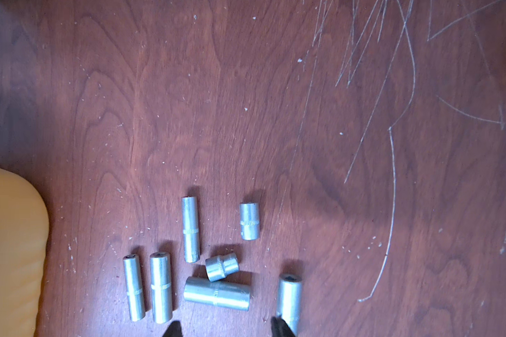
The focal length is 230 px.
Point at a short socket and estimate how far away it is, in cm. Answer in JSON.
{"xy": [221, 265], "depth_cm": 16.3}
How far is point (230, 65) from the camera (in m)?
0.166
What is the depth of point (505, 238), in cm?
14.8
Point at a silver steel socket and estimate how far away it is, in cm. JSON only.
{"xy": [219, 294], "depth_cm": 16.3}
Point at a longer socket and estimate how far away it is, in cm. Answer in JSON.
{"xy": [189, 202], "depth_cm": 16.7}
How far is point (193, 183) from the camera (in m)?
0.176
